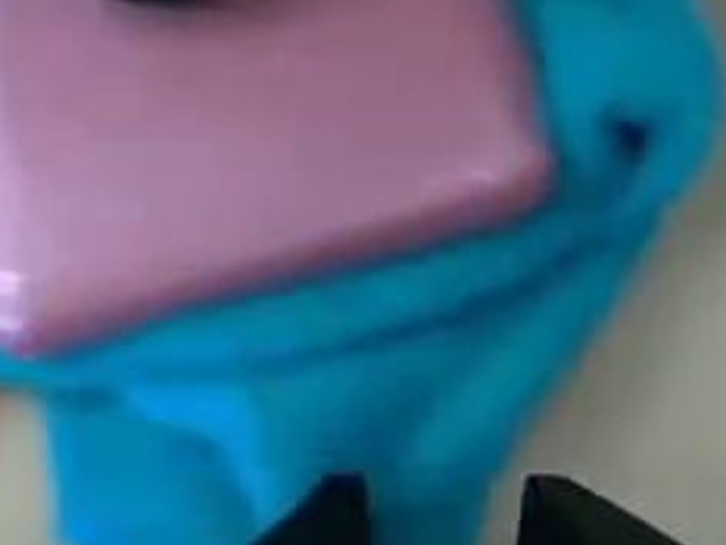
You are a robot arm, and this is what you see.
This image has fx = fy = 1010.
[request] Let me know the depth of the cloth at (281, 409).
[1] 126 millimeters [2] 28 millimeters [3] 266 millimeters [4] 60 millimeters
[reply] [1] 126 millimeters
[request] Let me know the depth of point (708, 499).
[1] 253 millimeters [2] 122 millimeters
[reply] [2] 122 millimeters
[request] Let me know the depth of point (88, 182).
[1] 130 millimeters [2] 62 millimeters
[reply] [1] 130 millimeters
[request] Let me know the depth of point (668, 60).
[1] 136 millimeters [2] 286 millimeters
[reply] [1] 136 millimeters
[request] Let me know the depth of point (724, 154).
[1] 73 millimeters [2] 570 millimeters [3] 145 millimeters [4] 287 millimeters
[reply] [3] 145 millimeters
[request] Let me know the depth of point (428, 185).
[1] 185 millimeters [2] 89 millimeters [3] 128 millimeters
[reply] [3] 128 millimeters
